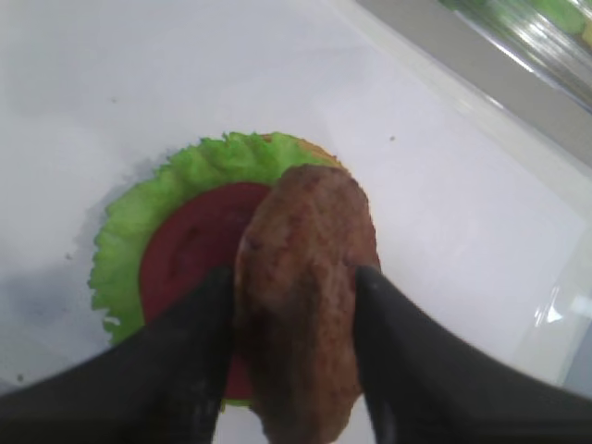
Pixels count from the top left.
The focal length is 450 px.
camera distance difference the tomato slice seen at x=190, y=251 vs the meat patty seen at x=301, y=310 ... 0.062m.
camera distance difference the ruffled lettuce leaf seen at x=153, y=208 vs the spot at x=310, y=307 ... 0.065m.
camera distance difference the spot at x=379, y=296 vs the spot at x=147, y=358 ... 0.026m.
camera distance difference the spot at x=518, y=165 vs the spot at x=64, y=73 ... 0.046m.
